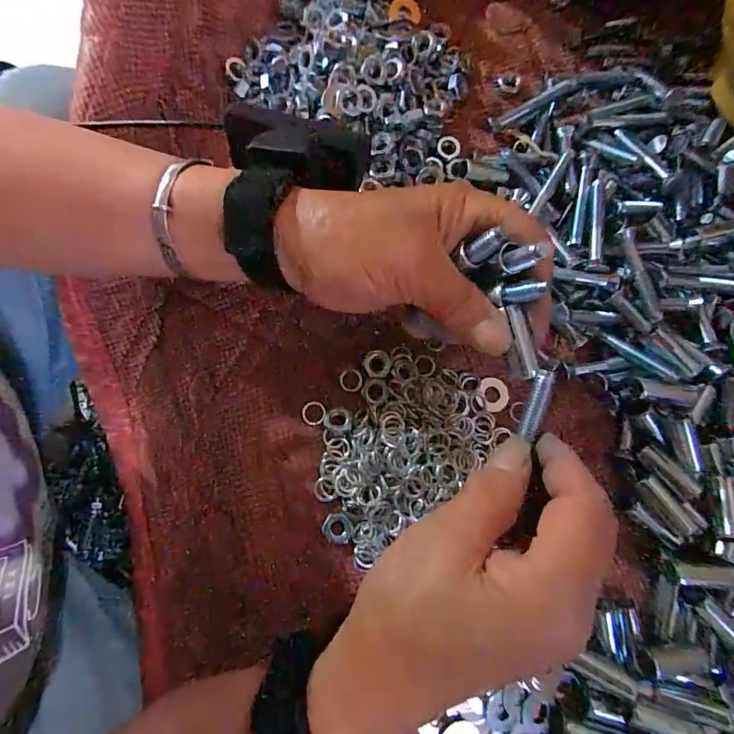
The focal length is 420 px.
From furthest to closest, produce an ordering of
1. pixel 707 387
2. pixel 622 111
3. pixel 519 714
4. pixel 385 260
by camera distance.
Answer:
pixel 622 111
pixel 707 387
pixel 519 714
pixel 385 260

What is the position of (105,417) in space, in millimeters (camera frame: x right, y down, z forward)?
(-195, 38, 310)

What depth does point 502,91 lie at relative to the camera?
0.305 m

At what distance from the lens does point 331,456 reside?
0.249 m

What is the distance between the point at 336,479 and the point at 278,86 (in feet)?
0.845

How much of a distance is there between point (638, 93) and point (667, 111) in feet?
0.072

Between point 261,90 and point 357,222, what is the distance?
17.8 cm

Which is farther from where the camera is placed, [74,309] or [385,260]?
[74,309]

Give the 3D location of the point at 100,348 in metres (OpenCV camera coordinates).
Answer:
(-0.192, -0.012, 0.302)

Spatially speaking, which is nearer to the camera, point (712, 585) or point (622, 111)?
point (712, 585)

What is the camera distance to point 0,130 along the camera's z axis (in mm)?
203

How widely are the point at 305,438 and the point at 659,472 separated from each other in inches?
8.05

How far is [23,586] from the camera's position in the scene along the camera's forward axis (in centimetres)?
23.5

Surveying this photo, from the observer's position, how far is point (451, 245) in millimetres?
185

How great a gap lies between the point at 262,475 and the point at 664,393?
242mm

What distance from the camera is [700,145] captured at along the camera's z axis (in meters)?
0.267

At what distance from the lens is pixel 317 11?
300mm

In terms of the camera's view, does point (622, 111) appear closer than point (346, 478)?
No

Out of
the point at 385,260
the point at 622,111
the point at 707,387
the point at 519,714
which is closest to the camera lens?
the point at 385,260

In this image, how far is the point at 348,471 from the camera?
0.242 meters

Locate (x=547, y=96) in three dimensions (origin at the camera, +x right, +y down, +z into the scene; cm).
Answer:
(12.2, -18.3, 29.3)

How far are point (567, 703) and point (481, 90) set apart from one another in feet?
1.262

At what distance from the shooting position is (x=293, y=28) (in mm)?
302
